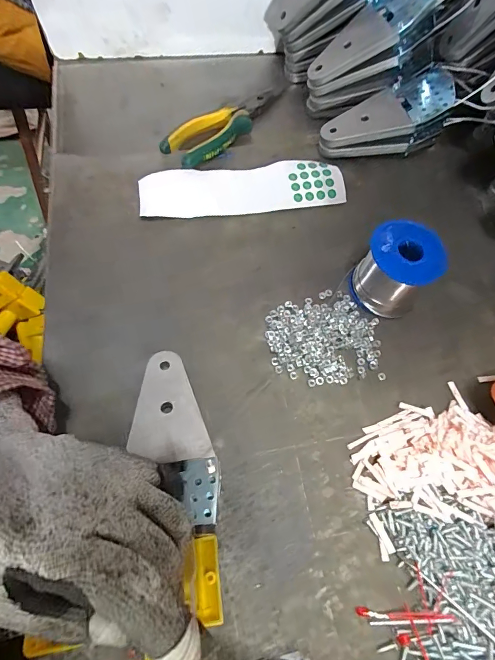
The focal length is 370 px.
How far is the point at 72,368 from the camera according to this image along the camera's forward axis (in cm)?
31.4

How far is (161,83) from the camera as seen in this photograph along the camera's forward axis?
466 mm

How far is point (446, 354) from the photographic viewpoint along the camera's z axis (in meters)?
0.347

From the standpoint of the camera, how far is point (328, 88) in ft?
1.441

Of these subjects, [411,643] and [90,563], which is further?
[411,643]

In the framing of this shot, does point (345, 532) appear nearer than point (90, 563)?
No

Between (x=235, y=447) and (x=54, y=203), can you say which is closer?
(x=235, y=447)

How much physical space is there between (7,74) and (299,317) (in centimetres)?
98.3

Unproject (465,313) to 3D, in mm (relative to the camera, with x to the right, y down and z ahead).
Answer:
(214, -17, 368)

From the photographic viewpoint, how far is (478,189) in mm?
440

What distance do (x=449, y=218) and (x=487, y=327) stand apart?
0.444ft

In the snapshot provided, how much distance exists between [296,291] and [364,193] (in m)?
0.158

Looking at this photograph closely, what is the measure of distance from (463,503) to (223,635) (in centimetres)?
19.4

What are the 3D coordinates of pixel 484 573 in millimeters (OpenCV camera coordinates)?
(168, 172, 265)

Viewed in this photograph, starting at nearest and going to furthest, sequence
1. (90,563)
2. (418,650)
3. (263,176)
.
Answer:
(90,563), (418,650), (263,176)

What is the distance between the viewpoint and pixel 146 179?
39.9cm

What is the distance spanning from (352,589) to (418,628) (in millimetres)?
48

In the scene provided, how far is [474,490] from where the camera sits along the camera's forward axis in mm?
278

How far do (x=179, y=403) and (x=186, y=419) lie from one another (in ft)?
0.047

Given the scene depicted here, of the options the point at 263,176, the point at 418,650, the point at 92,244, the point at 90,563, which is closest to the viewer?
the point at 90,563

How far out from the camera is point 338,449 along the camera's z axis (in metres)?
0.305

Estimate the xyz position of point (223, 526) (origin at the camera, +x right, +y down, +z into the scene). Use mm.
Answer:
(-18, 146, 279)

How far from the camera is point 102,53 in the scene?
50.0 centimetres
